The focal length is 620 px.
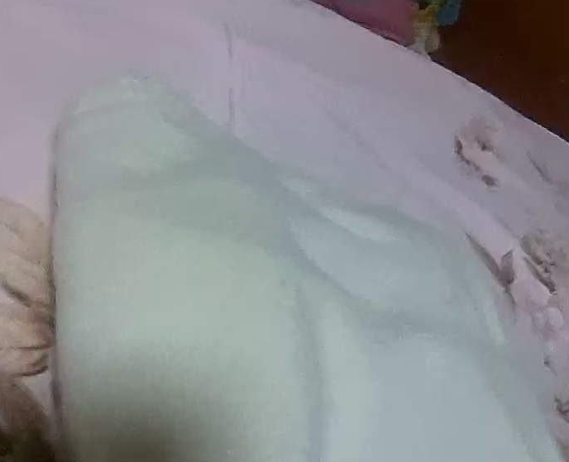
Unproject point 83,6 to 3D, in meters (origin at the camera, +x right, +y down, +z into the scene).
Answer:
(-0.095, -0.116, 0.282)

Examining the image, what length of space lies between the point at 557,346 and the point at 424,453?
0.794 feet

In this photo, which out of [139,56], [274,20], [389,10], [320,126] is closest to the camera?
[139,56]

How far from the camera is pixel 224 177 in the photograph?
20.3cm

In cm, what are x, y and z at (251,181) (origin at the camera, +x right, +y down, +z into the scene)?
(-1.1, -1.7, 21.2)

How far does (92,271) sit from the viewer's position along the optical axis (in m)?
0.156

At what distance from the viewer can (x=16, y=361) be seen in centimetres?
15.1

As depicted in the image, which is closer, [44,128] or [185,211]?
[185,211]

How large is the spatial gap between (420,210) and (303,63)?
115mm

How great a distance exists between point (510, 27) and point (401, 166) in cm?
120.7

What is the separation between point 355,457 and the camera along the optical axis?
0.539ft

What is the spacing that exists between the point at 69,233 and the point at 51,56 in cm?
11.4

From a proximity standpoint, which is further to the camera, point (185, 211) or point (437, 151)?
point (437, 151)

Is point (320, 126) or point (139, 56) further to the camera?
point (320, 126)

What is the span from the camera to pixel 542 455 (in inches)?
7.85

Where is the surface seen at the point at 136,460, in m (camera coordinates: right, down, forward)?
(-0.034, 0.052, 0.131)

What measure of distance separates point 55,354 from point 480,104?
19.85 inches

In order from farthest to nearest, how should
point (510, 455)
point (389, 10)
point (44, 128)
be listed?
point (389, 10), point (44, 128), point (510, 455)

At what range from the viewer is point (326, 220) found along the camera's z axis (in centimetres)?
22.9

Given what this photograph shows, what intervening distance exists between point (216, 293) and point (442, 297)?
10.2cm

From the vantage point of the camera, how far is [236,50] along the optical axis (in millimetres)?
336

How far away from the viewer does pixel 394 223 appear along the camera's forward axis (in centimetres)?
24.4

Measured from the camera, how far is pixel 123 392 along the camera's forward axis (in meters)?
0.140
